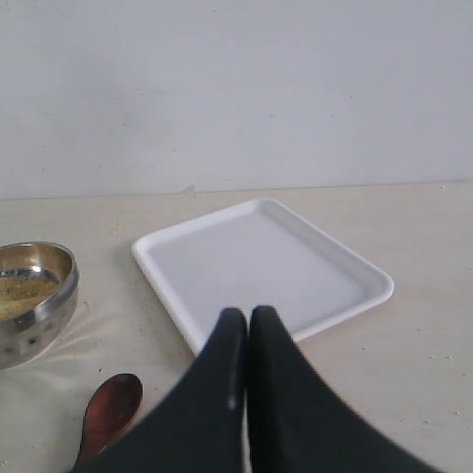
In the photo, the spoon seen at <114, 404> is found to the left of the gripper.
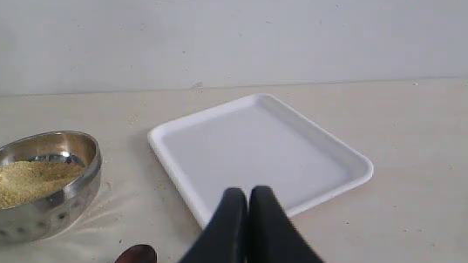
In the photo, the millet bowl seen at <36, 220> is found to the left of the gripper.
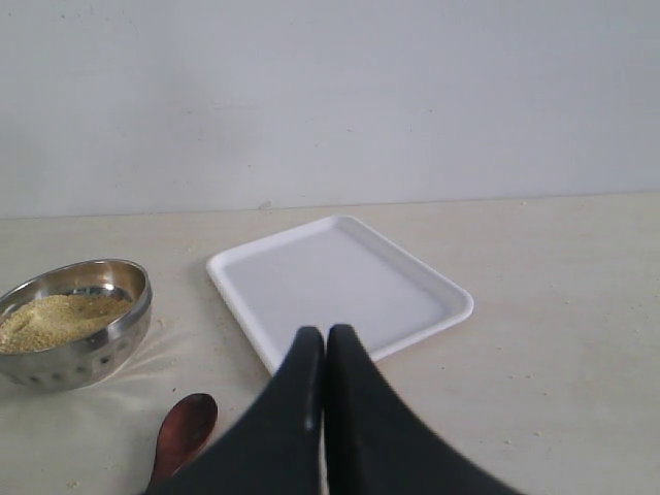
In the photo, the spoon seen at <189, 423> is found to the left of the gripper.
